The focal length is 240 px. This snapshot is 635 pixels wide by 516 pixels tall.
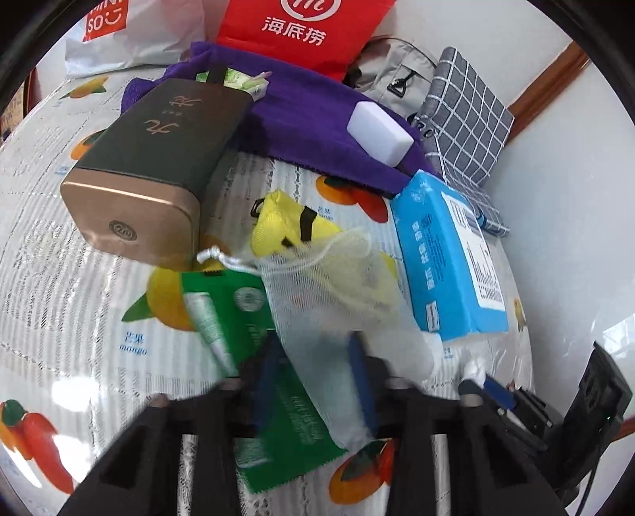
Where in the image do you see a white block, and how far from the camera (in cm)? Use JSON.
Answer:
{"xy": [379, 133], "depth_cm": 23.7}

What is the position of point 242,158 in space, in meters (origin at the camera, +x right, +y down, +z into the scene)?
(-0.061, -0.101, 0.188)

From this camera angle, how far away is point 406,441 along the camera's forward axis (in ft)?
0.166

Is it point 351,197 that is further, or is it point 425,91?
point 425,91

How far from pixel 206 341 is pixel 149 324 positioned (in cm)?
3.6

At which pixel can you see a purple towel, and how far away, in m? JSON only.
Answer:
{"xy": [310, 119], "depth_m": 0.255}

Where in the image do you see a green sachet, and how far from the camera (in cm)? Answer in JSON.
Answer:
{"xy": [246, 318], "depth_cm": 12.0}

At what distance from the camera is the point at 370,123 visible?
24.1cm

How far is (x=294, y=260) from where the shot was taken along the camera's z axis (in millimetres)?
120

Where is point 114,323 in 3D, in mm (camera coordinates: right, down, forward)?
(-111, 26, 101)

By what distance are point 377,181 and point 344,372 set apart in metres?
0.185

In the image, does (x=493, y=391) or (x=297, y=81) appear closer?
(x=493, y=391)

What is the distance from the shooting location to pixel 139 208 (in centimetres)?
8.1

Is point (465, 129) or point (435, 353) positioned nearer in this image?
point (435, 353)

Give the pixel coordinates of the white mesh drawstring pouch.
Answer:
[341, 294]

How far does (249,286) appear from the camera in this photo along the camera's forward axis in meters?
0.126

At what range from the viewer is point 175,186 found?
0.275 ft

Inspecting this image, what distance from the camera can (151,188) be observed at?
0.079 meters

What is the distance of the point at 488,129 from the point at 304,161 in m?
0.444

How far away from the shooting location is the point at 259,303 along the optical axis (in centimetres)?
12.5

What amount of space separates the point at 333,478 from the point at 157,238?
0.172 m
